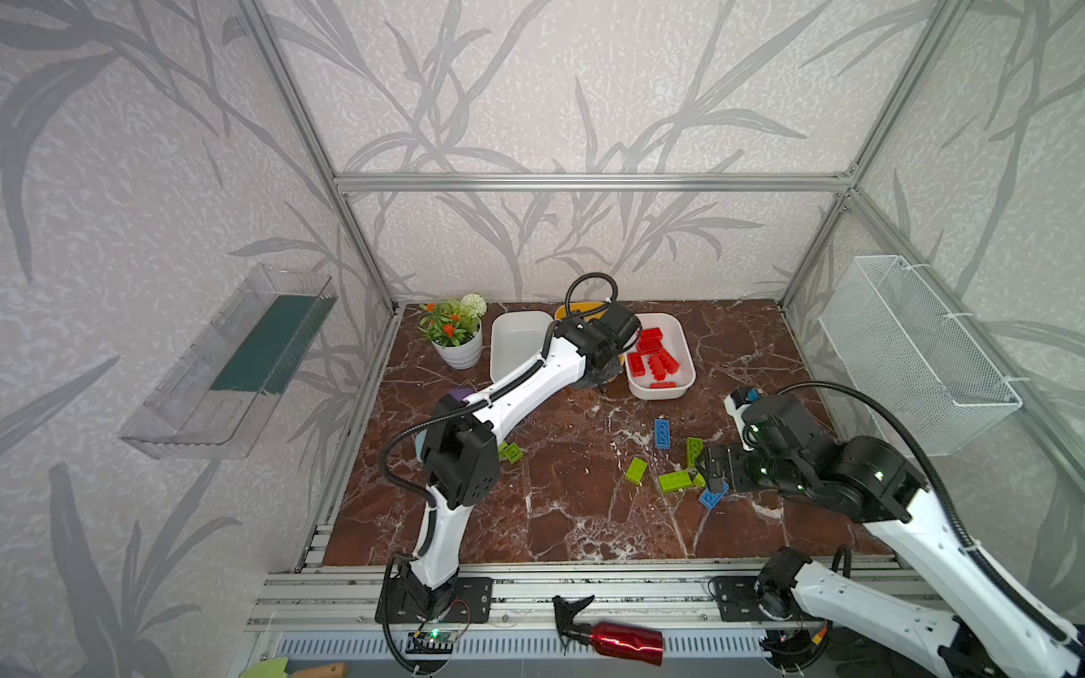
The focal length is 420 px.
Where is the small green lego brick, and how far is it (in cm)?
(635, 472), 89.5 cm
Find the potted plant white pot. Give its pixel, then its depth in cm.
(454, 327), 97.6 cm
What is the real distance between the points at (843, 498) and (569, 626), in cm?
51.1
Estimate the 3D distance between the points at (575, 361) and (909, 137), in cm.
83.0
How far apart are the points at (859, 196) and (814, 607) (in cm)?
84.6
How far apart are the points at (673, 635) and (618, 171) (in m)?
0.939
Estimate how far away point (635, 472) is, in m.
0.895
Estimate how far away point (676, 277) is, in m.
1.212
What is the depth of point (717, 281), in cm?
122.7
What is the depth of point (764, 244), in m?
1.127
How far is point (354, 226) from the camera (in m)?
1.033
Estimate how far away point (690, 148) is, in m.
0.926
